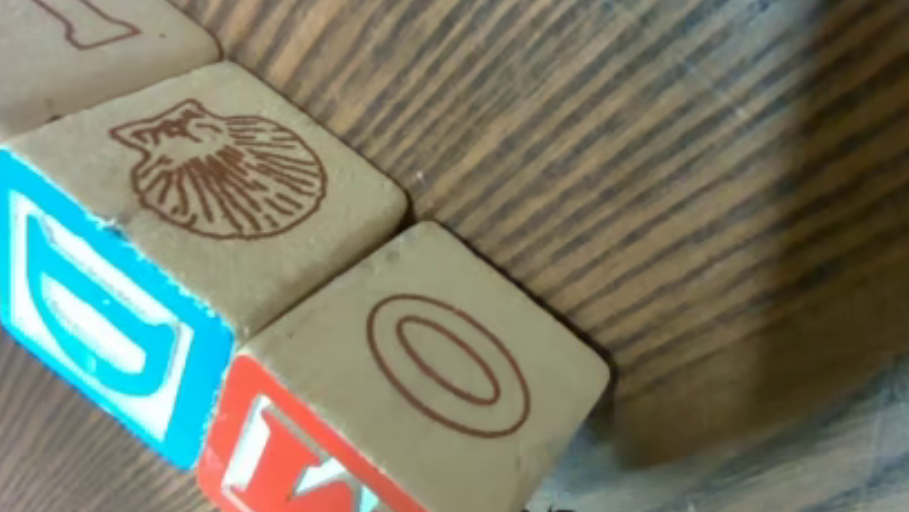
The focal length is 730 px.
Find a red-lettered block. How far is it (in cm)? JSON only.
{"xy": [291, 484], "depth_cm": 6.9}
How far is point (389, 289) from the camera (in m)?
0.08
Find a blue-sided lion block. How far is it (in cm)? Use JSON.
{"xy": [188, 206], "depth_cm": 7.1}
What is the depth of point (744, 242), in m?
0.07
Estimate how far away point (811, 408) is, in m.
0.08
